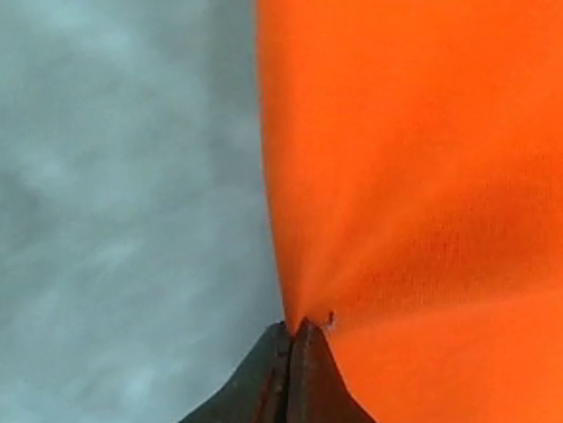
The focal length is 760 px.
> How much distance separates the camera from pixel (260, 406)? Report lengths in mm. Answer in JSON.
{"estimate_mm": 100}
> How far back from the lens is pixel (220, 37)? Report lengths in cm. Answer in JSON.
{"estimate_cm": 16.0}
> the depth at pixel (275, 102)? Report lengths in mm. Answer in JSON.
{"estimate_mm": 164}
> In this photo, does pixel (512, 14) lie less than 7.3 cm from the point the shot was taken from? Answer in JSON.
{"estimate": false}
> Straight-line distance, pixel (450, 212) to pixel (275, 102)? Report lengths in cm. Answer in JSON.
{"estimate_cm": 4.6}
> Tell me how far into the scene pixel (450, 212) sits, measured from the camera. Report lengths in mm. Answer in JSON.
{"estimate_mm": 170}
